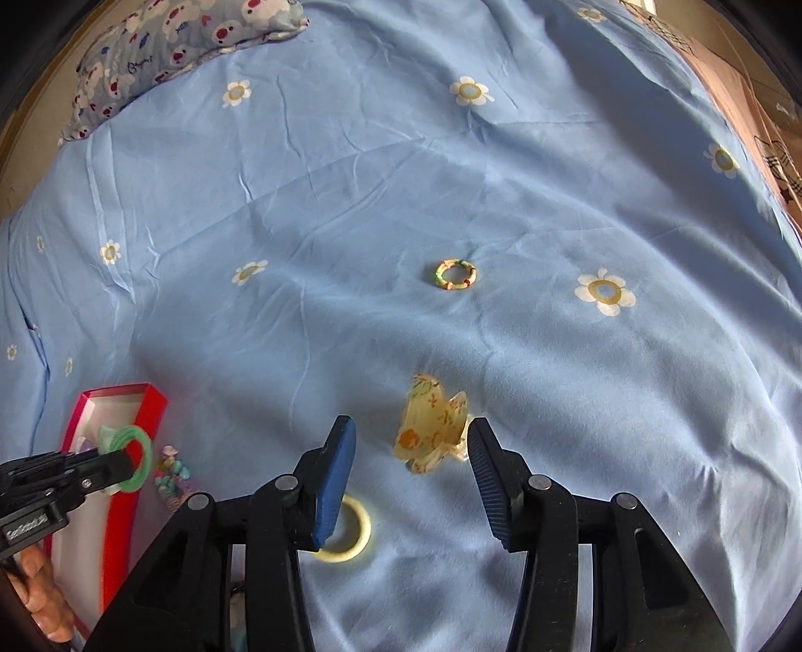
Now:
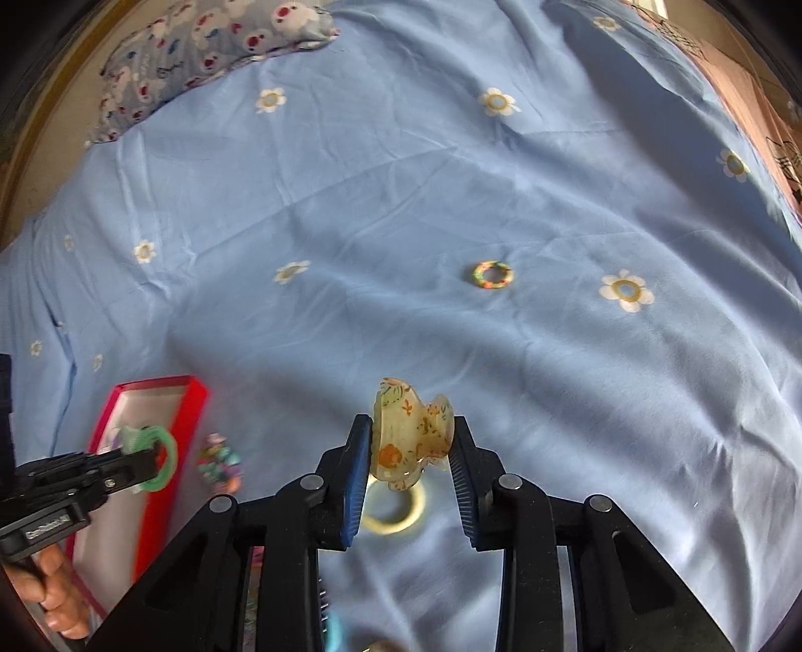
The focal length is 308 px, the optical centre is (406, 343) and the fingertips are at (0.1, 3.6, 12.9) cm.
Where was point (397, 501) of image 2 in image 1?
[344, 527]
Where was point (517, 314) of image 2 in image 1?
[480, 319]
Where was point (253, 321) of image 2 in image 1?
[210, 325]
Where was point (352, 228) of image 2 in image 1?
[312, 225]
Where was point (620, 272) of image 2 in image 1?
[598, 271]
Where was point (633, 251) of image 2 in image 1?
[612, 248]
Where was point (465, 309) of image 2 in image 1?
[424, 313]
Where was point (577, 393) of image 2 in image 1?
[546, 412]
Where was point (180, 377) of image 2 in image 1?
[140, 384]
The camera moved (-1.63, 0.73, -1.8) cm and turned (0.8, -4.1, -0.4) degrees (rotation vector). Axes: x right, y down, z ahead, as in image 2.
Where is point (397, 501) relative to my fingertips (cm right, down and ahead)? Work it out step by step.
Match in image 1: (344, 527)
Lens distortion: too large to triangulate
Depth ≈ 14.3 cm
Right of the camera ≈ -0.5 cm
Down from the camera ≈ 8.1 cm
From the fingertips = (right, down, depth) - fingertips = (-0.5, 8.1, 14.3) - (0.1, 3.6, 12.9) = (-0.6, 4.5, 1.4) cm
Is that point where the fingertips would close? no
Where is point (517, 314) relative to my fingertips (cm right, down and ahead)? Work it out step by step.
Match in image 1: (480, 319)
Lens distortion: too large to triangulate
Depth ≈ 19.6 cm
Right of the camera ≈ 7.4 cm
Down from the camera ≈ -1.9 cm
From the fingertips = (right, down, depth) - fingertips = (7.4, -1.9, 19.6) - (0.1, 3.6, 12.9) = (7.3, -5.5, 6.7) cm
Is that point where the fingertips would close? no
